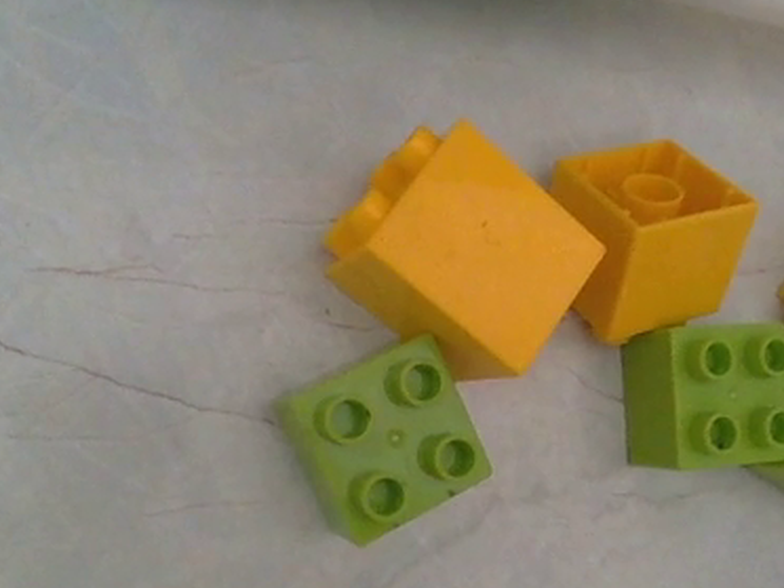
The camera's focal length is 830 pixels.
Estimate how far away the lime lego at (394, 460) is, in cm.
16.1
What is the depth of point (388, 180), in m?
0.16
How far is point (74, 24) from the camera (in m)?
0.16
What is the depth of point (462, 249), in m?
0.15
